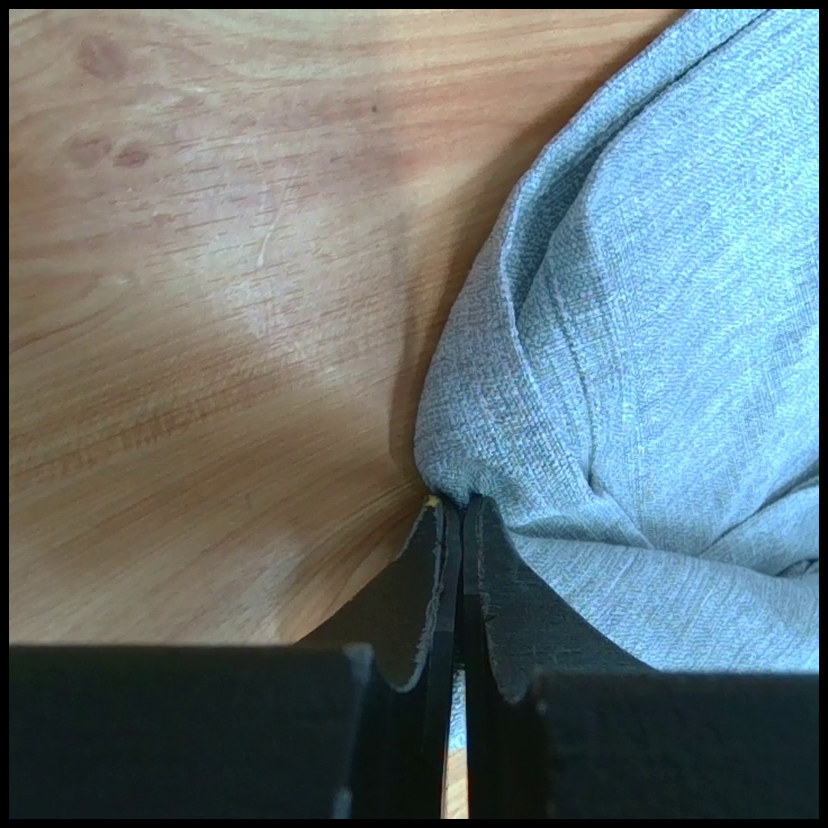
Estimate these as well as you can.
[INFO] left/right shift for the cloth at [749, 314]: right by 7.2 cm
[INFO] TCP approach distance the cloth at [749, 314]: 5.7 cm
